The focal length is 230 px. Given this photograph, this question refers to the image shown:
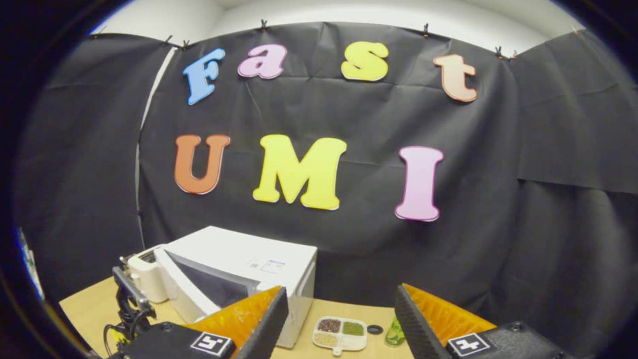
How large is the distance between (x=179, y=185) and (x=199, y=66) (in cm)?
70.5

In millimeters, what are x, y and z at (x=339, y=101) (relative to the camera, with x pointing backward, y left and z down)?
(-836, -75, -360)

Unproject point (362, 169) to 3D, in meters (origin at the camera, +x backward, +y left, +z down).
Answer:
(-0.808, -0.161, -0.045)

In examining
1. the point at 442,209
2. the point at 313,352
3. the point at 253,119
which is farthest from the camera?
the point at 253,119

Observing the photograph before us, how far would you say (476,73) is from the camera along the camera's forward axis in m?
0.687

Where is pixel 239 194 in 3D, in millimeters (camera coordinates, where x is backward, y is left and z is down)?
(-884, 337, 65)

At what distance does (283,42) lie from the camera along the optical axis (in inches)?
34.91

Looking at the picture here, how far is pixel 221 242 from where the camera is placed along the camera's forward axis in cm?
61.6

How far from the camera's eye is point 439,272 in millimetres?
704

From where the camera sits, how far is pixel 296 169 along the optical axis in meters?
0.865

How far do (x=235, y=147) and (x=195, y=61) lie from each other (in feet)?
2.174

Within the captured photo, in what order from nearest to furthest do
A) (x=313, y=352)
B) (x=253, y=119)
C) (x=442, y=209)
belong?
(x=313, y=352)
(x=442, y=209)
(x=253, y=119)

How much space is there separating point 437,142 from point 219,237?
865mm

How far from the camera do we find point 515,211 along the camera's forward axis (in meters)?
0.621

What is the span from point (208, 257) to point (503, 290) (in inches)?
42.45

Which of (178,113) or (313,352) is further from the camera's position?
(178,113)

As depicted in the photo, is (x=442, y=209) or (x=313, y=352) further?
(x=442, y=209)

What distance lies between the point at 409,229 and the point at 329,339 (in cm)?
51.9

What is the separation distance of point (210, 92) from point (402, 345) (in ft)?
4.433

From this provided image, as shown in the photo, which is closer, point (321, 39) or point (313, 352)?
point (313, 352)

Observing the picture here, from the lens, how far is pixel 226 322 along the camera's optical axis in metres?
0.082

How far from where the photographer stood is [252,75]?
2.884ft

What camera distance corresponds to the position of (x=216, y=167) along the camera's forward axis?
0.892m
